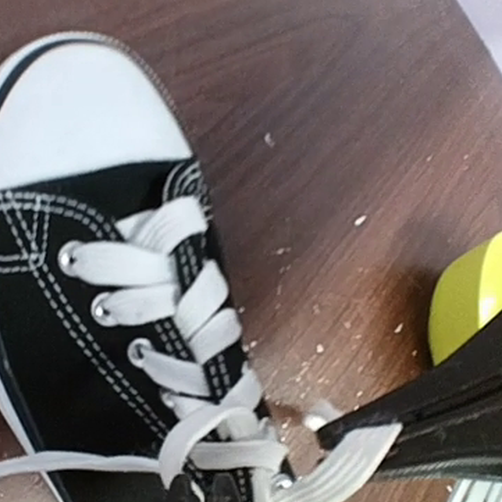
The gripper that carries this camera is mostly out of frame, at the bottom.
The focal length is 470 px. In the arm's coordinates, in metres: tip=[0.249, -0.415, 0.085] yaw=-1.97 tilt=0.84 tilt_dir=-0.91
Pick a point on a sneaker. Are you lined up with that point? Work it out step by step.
Sneaker: at (93, 305)
Going straight down, the gripper lands at: (138, 468)
Offset right in the picture ≈ -0.016 m
Offset up in the picture ≈ 0.046 m
Picture right, in the arm's axes = (cos(yaw), sin(yaw)) = (cos(-1.97), sin(-1.97)) = (-0.389, -0.921)
Picture up, in the arm's axes = (-sin(yaw), cos(yaw)) = (0.921, -0.389)
Move = offset right × picture right + offset up × picture up = -0.016 × (-0.389, -0.921) + 0.046 × (0.921, -0.389) = (0.049, -0.003) m
Target = tip + move = (0.249, -0.415) + (0.049, -0.003) = (0.298, -0.418) m
Length of the move = √(0.049² + (-0.003)²) = 0.049 m
Lined up (within 0.02 m)? 0.049 ≥ 0.02, so no
